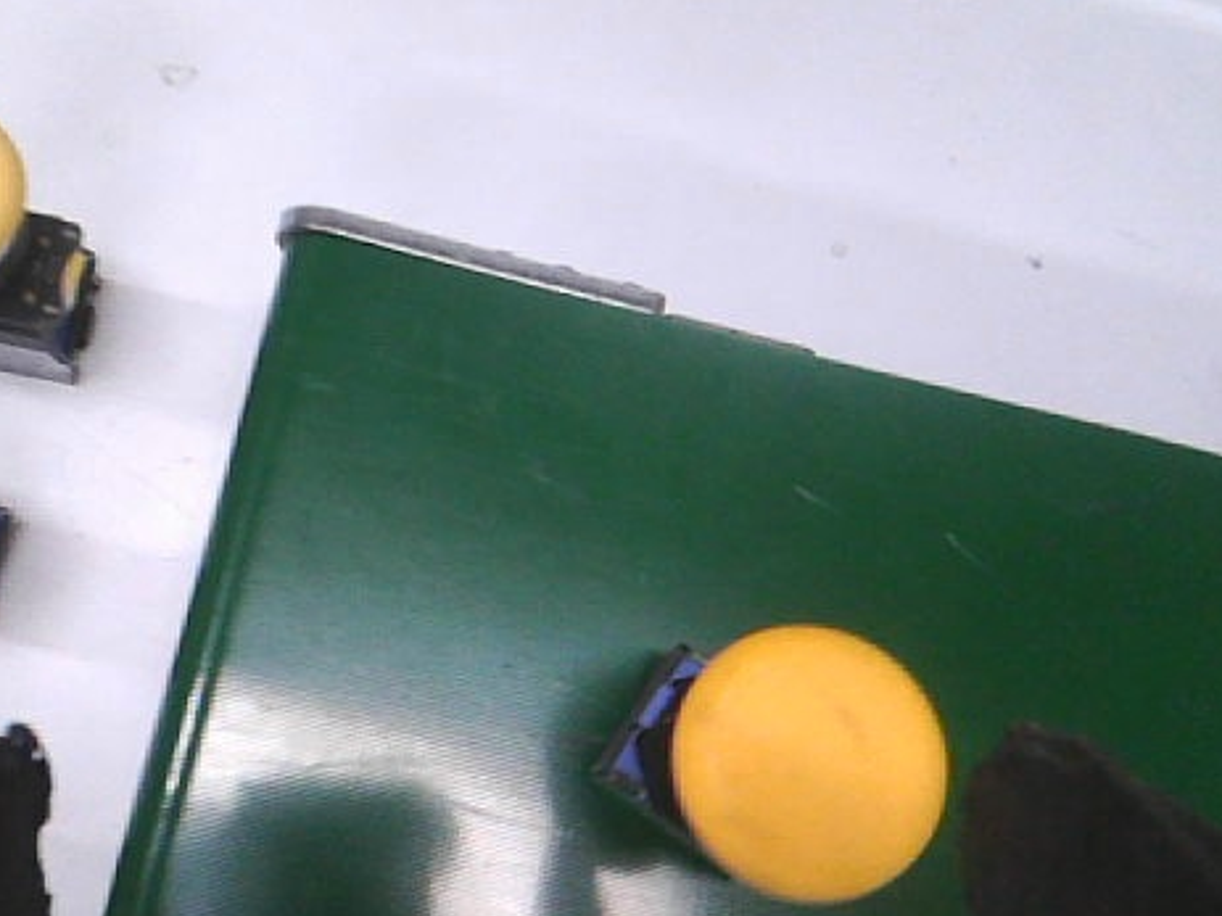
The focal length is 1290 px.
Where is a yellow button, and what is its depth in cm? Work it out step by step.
Position in the image: (808, 756)
Endpoints: (810, 626), (810, 901)
Apparent span = 901 − 626 = 275 px
Physical span ≈ 3.8 cm
Distance from the camera = focal length × physical span / apparent span = 1290 × 3.8 / 275 = 17.8 cm
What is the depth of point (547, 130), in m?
0.351
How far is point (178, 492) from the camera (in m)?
0.320
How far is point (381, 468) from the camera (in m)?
0.256
